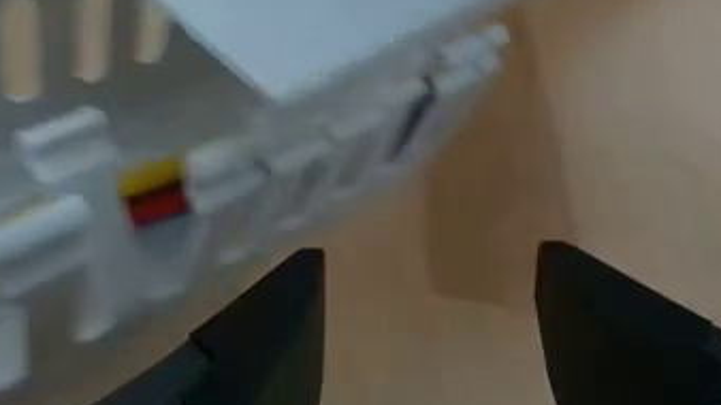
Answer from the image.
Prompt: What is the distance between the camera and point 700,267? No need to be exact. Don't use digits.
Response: Eight inches

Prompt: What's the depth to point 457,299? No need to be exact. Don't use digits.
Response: Six inches

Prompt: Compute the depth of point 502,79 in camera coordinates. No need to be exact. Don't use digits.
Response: Eight inches

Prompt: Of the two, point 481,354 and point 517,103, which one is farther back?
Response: Point 517,103

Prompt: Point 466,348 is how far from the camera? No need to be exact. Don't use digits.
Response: Six inches

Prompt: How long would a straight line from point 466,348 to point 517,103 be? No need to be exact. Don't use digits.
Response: Three inches

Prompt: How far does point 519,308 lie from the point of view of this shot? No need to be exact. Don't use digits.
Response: Six inches

